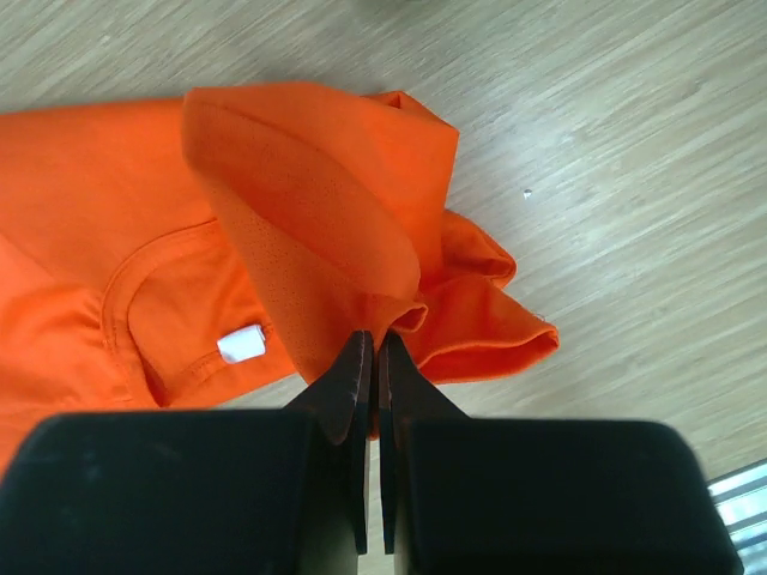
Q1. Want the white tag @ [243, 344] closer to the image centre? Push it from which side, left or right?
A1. left

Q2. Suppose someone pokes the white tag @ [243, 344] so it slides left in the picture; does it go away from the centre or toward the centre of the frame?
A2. away from the centre

